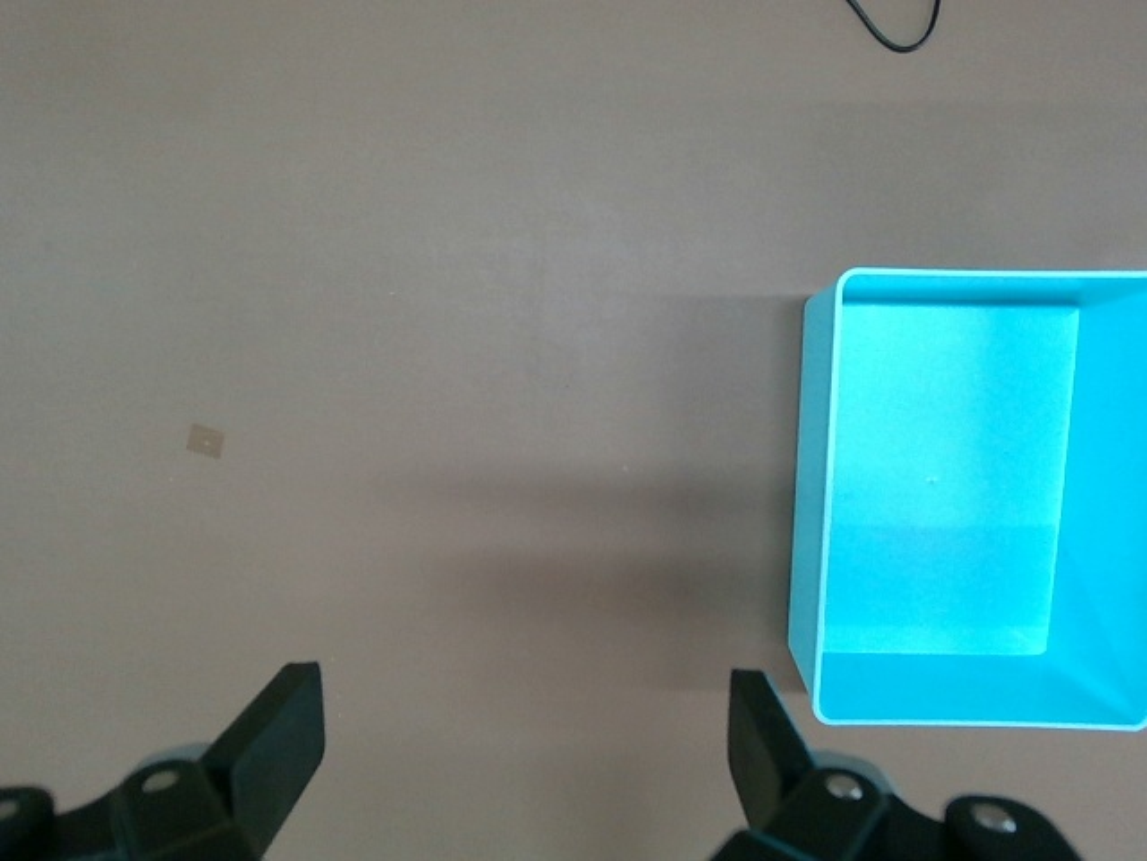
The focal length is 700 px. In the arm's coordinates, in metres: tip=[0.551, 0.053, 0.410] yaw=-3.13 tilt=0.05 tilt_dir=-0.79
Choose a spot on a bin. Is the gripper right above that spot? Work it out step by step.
Bin: at (816, 485)
Where the gripper would land: (576, 464)
Offset right in the picture ≈ 0.177 m
Offset up in the picture ≈ -0.009 m
Picture right, in the arm's axes = (cos(yaw), sin(yaw)) = (cos(-3.13), sin(-3.13)) = (-1.000, -0.012)
Picture up, in the arm's axes = (-sin(yaw), cos(yaw)) = (0.012, -1.000)
Move = offset right × picture right + offset up × picture up = 0.177 × (-1.000, -0.012) + (-0.009) × (0.012, -1.000) = (-0.177, 0.007) m
Goal = tip + move = (0.551, 0.053) + (-0.177, 0.007) = (0.374, 0.060) m
Length of the move = √((-0.177)² + 0.007²) = 0.177 m
Lined up (within 0.02 m)? 0.177 ≥ 0.02, so no
